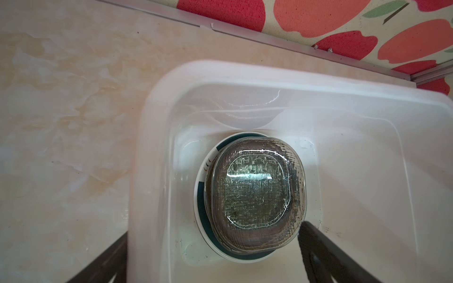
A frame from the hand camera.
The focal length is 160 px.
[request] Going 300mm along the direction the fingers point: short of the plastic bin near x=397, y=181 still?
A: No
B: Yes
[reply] A
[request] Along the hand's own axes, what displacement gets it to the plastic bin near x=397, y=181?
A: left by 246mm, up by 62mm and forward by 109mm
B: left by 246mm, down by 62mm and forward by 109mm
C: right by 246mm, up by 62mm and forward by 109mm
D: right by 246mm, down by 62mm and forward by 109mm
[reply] D
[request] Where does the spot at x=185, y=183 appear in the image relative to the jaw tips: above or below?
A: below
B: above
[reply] B
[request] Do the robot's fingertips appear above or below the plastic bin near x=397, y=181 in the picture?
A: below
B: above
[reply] A
